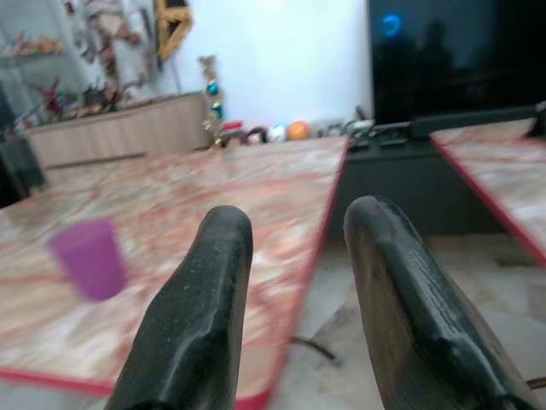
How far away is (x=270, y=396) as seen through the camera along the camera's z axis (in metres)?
0.26

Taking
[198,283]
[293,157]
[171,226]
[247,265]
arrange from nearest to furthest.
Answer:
[198,283] < [247,265] < [171,226] < [293,157]

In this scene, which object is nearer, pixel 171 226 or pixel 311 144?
pixel 171 226

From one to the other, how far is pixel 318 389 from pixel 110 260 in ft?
2.91

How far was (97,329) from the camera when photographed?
35.3 centimetres

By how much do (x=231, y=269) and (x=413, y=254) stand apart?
1.46 inches

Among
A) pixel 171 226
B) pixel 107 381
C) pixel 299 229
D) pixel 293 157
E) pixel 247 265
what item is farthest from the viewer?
pixel 293 157

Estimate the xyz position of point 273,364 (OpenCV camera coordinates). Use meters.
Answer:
(-0.001, 0.124, 0.271)

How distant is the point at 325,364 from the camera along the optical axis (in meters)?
1.15

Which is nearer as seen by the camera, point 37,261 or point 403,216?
point 403,216

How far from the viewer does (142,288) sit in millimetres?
411

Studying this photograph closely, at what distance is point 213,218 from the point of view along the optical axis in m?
0.10

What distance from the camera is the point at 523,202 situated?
16.93 inches

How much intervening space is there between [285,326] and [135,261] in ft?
0.86

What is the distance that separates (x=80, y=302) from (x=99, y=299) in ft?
0.08

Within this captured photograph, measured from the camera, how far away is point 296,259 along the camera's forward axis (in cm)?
40.6

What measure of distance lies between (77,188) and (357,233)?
1048 mm

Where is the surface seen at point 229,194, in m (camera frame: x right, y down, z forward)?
(-0.090, -0.022, 0.682)

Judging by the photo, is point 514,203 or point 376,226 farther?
point 514,203

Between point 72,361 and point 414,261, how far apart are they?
0.35m

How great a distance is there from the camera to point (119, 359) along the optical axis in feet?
1.00

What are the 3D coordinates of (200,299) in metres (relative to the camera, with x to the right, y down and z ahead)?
(-0.013, 0.017, 0.061)

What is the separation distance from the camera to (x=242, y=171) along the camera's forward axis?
2.699ft
